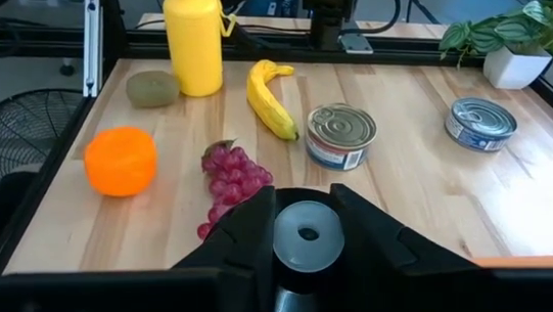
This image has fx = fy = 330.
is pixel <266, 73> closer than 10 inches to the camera Nope.
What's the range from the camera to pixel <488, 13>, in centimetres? About 306.7 centimetres.
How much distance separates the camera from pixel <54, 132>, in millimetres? About 972 millimetres.
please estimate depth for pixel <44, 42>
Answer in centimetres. About 56.2 centimetres.
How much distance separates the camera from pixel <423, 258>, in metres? About 0.063 metres.
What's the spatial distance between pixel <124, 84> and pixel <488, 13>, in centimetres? About 361.3 centimetres.
